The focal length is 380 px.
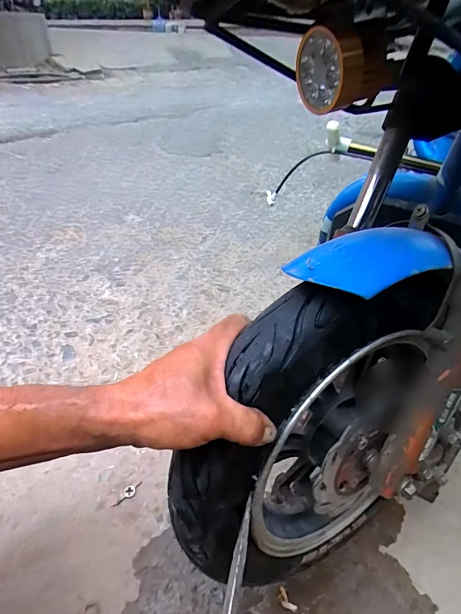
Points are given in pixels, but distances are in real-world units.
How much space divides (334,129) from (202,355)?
831mm

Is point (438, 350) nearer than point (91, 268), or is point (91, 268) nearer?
point (438, 350)

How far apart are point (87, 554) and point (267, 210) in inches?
54.32

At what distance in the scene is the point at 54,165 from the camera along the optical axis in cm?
205.8

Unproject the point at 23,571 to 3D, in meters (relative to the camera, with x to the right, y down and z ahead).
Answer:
(-0.296, 0.379, 0.547)

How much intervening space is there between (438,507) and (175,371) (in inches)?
23.58

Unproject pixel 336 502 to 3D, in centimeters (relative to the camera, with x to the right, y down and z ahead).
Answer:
(10.9, 20.1, 39.2)

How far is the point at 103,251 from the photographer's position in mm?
1315

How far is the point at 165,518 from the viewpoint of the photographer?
60.9cm

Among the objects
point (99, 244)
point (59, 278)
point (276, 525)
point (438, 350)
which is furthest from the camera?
point (99, 244)

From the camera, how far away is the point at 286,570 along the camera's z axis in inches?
16.48

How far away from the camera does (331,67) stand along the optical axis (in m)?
0.25

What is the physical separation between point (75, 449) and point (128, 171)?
1.99 metres

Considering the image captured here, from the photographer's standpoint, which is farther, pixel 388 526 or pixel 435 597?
pixel 388 526

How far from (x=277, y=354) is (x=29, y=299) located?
0.98 meters

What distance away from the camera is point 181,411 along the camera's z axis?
0.26 meters

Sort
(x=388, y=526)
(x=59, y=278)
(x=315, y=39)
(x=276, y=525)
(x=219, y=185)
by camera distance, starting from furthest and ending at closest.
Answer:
(x=219, y=185)
(x=59, y=278)
(x=388, y=526)
(x=276, y=525)
(x=315, y=39)

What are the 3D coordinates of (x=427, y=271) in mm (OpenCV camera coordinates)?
(159, -29, 308)

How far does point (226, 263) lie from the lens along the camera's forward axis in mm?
1287

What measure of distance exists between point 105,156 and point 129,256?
4.142 ft

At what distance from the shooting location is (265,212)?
162.1 centimetres

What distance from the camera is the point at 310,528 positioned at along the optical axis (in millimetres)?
438

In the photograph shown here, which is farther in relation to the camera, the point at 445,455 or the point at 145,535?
the point at 145,535
